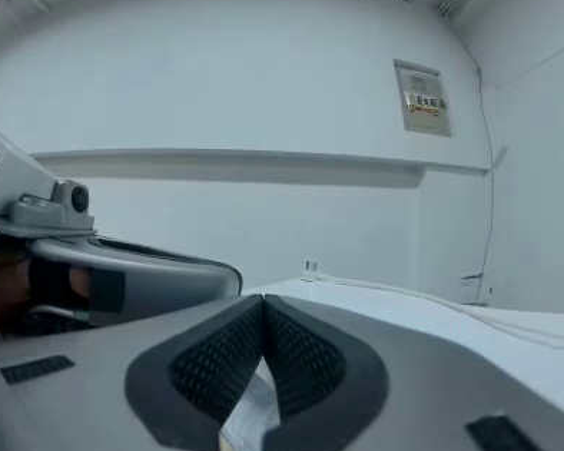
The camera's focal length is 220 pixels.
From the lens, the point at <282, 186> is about 1.3 meters away.
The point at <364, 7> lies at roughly 1.1 meters from the camera.
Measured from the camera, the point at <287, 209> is 1.3 meters away.
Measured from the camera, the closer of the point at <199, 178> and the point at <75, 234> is the point at <75, 234>.
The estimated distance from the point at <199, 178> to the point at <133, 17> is 1.4 meters.
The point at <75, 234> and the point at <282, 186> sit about 1.2 meters from each other.
